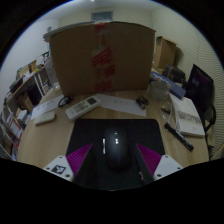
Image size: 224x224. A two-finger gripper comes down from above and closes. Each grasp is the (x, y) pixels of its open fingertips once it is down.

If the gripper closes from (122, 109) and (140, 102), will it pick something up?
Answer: No

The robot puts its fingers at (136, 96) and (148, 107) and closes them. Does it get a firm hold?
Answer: No

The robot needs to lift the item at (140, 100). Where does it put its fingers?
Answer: [[134, 104], [149, 99]]

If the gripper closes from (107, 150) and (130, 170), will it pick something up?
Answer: No

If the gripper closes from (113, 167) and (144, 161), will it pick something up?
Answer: No

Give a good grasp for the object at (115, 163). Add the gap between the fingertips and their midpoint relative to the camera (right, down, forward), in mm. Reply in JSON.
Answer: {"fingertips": [[100, 149], [133, 147]], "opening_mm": 76, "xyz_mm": [11, 85, 189]}

